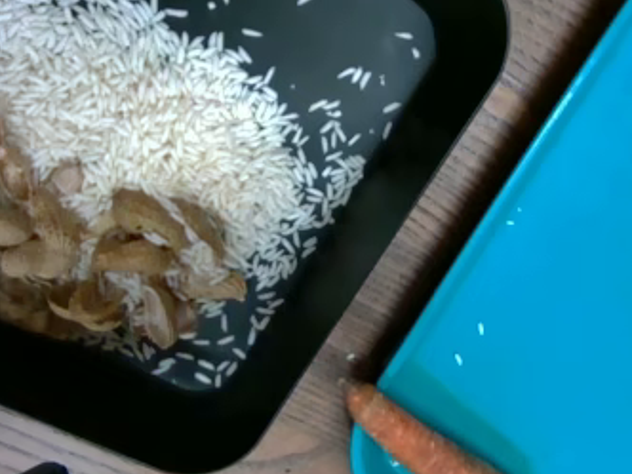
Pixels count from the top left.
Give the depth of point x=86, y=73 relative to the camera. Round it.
The z-distance from the camera to point x=86, y=73 is 21 cm.
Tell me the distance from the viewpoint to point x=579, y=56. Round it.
Seen from the camera, point x=579, y=56 lies at a depth of 23 cm.
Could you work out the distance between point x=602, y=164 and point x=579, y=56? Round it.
Straight-line distance, point x=602, y=164 to point x=579, y=56: 4 cm.
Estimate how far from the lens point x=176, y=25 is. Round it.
The estimated depth of point x=176, y=25 from the camera is 21 cm.
